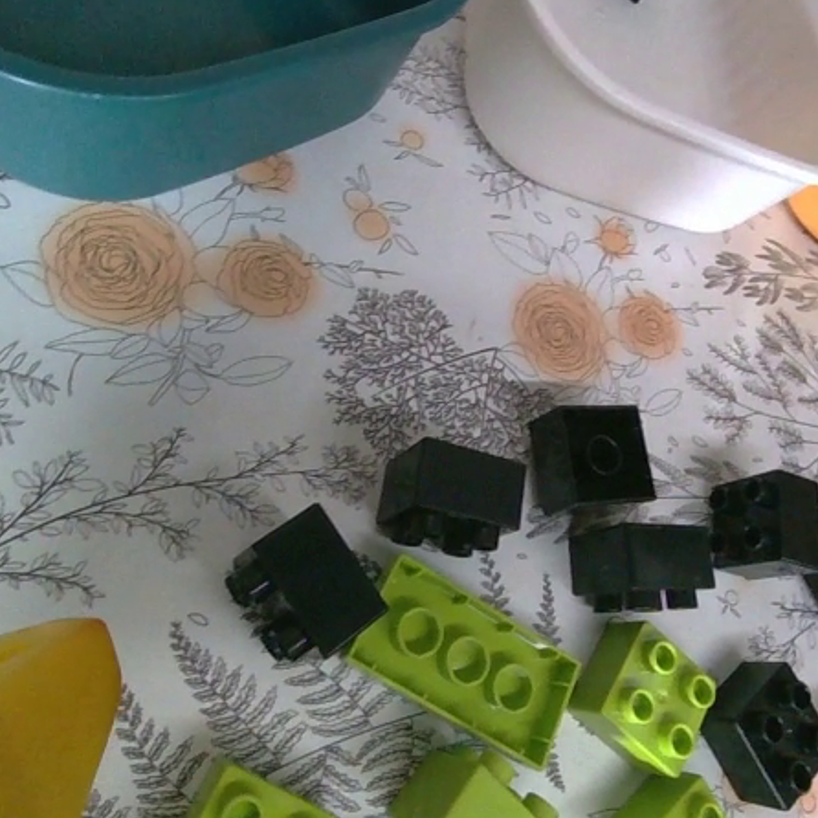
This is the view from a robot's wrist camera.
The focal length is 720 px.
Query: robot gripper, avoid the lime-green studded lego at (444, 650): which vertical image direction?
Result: up
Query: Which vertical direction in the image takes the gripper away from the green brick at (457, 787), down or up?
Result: up
